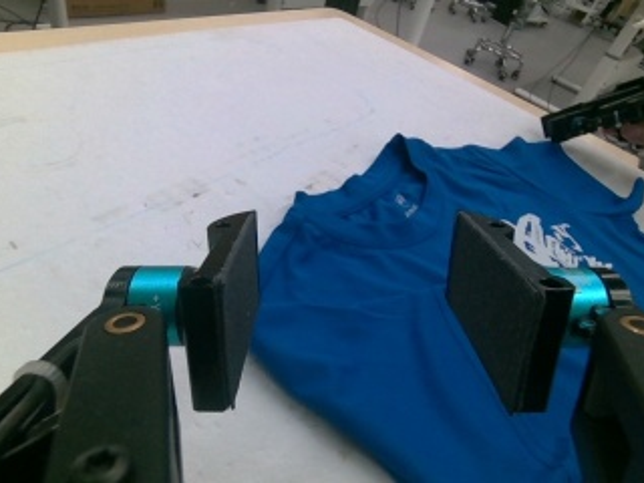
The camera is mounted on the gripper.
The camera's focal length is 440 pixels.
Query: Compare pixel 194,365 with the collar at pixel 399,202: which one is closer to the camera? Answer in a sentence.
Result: Comparing pixel 194,365 with the collar at pixel 399,202, the nearer to the camera is pixel 194,365.
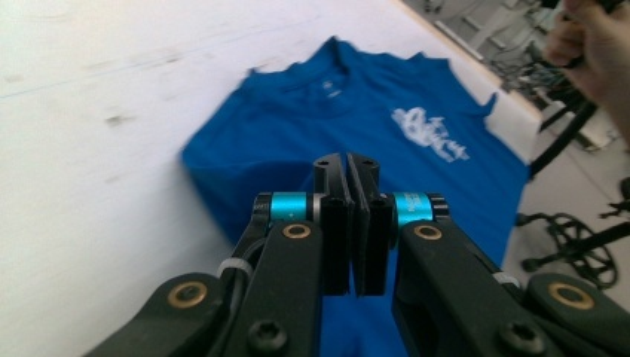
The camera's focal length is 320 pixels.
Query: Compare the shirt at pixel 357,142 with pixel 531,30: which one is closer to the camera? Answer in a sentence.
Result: Comparing the shirt at pixel 357,142 with pixel 531,30, the nearer to the camera is the shirt at pixel 357,142.
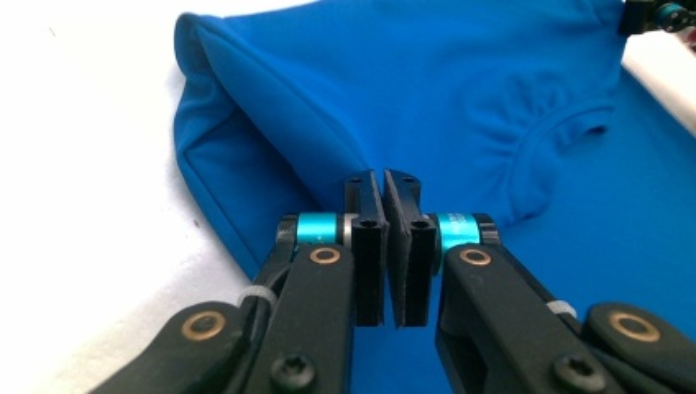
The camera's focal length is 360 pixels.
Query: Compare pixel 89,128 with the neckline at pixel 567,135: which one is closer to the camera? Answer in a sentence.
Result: Comparing pixel 89,128 with the neckline at pixel 567,135, the nearer to the camera is pixel 89,128.
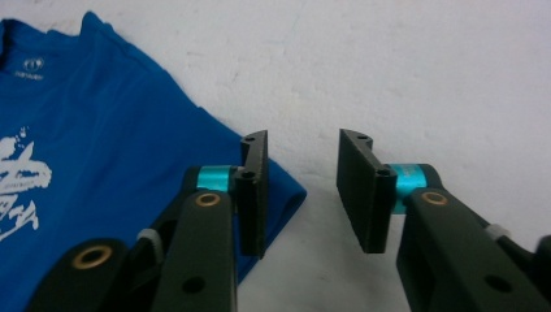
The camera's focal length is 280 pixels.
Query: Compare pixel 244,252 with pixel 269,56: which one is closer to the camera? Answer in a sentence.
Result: Comparing pixel 244,252 with pixel 269,56, the nearer to the camera is pixel 244,252.
